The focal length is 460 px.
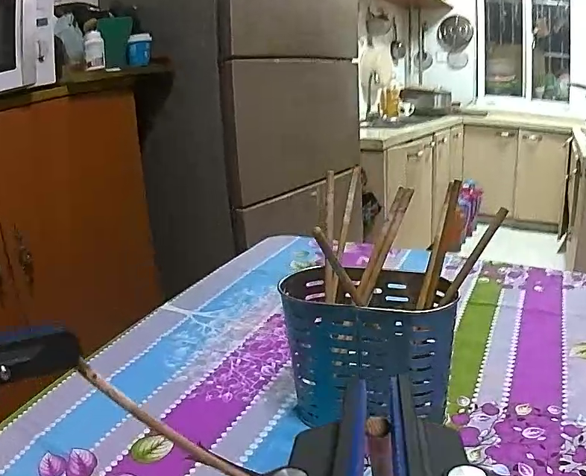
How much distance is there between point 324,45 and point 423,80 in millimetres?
2518

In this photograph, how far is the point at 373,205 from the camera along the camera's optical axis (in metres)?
1.95

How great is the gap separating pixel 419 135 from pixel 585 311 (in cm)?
180.2

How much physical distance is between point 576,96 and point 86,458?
12.209 ft

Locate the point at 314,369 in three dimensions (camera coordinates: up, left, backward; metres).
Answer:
(-0.115, -0.017, -0.391)

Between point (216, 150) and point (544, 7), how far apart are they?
319.8 centimetres

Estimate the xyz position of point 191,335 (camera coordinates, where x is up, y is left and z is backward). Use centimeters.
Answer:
(-13.0, 14.1, -60.9)

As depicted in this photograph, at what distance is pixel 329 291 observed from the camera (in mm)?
413

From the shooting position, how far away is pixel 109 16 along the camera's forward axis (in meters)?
1.01

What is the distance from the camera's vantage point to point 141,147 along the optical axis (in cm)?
124.5

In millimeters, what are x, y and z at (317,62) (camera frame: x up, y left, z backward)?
(488, -54, -1212)

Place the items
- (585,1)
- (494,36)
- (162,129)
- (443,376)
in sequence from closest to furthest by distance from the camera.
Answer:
1. (443,376)
2. (162,129)
3. (585,1)
4. (494,36)

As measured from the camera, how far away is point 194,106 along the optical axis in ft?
3.55

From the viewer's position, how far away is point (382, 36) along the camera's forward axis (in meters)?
2.97

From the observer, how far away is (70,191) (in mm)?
954

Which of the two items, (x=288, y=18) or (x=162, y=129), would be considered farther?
(x=162, y=129)

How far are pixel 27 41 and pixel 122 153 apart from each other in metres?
0.39

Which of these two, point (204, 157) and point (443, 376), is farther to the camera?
point (204, 157)

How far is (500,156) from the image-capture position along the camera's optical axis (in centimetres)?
291.3

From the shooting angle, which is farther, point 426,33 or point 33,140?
point 426,33

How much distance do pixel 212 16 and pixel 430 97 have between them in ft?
7.57

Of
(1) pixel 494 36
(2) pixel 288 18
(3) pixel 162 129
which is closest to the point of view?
(2) pixel 288 18

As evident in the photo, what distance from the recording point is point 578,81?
284.2 cm
